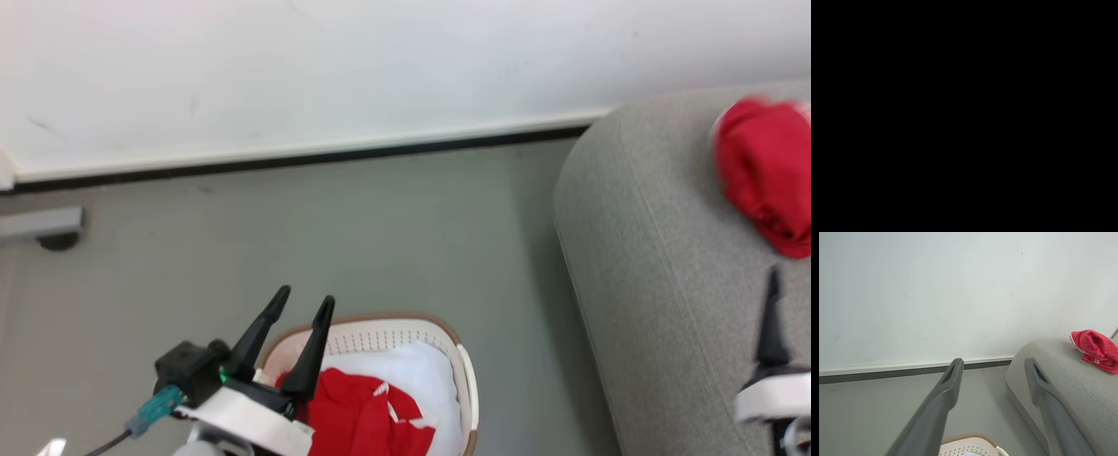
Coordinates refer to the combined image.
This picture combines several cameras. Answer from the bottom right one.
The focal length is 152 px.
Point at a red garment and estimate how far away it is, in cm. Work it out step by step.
Pixel: (1098, 351)
Edges: (1090, 363), (1105, 336)
Size in the image = sqrt((1105 - 1090)**2 + (363 - 336)**2) = 31 px
Actual size ~ 9.8 cm
Depth = focal length * actual size / size in the image = 152 * 9.8 / 31 = 48.1 cm
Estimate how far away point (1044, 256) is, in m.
0.65
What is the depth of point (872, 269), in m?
0.42
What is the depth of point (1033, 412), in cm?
53.7
